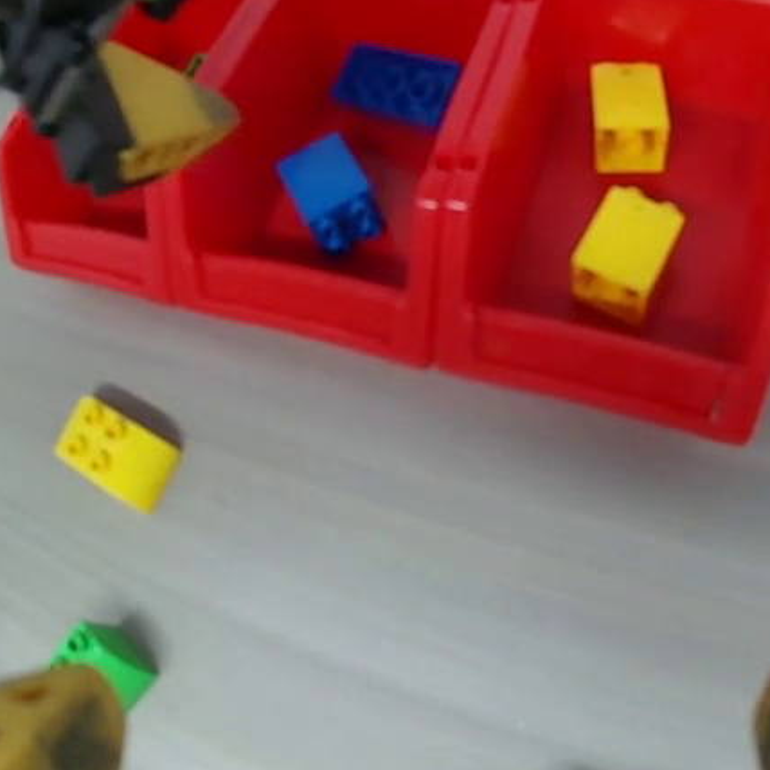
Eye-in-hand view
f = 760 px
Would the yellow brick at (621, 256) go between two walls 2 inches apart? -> Yes
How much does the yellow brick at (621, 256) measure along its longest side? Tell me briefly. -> Around 1.9 inches, longest side.
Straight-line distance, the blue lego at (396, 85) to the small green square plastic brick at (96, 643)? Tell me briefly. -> ~11.2 inches
